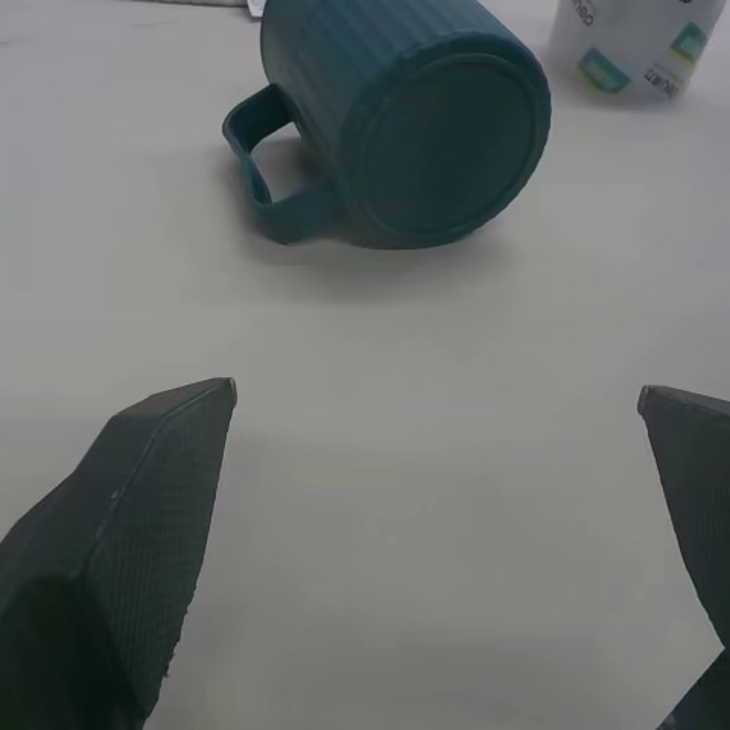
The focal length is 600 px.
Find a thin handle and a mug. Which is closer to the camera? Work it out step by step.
Thin handle: pixel (304, 213), depth ~ 18.4 cm
Mug: pixel (417, 99), depth ~ 15.9 cm
Comparison: 15.9 < 18.4
Closer: mug
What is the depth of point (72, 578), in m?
0.055
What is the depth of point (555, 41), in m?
0.321
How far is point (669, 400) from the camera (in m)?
0.093
